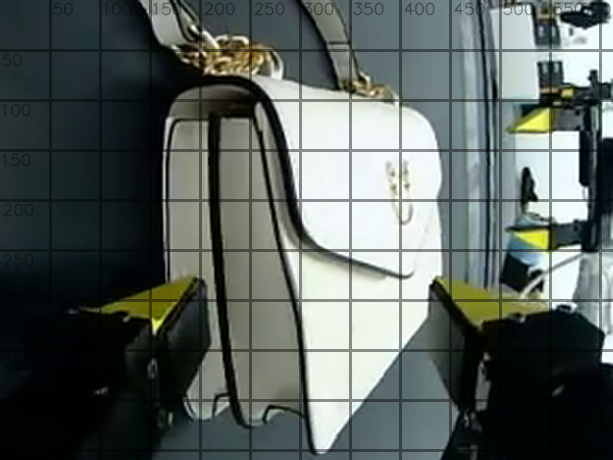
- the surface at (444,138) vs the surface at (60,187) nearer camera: surface at (60,187)
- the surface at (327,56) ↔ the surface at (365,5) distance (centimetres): 9.2
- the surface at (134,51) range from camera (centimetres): 14.1
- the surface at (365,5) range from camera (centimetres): 32.2
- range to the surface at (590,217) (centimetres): 37.1
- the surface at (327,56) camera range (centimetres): 26.9
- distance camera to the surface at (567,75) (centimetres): 384.5
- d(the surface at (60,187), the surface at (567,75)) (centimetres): 486.0
